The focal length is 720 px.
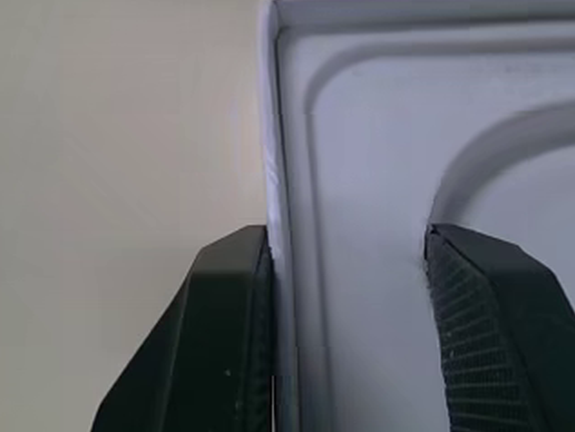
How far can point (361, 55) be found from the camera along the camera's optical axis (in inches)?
4.44

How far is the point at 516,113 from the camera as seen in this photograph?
11.4 centimetres

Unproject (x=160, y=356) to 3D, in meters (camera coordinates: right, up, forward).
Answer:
(-0.012, -0.014, 0.069)

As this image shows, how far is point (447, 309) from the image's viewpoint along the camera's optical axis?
0.084 m

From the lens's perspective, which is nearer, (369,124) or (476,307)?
(476,307)

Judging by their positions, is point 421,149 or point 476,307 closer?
point 476,307

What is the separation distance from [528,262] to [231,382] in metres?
0.036

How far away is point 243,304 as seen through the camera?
73mm

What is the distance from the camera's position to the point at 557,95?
0.377ft

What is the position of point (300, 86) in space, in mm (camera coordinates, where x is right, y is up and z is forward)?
(2, 20, 111)

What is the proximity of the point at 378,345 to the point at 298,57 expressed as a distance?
0.047 meters

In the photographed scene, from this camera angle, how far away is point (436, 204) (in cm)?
10.7

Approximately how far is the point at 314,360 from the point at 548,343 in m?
0.035

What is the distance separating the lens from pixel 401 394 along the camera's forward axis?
0.093 m

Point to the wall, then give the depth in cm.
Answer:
(280, 129), 10.8 cm

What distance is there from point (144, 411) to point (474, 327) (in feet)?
0.116

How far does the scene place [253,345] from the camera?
0.228ft
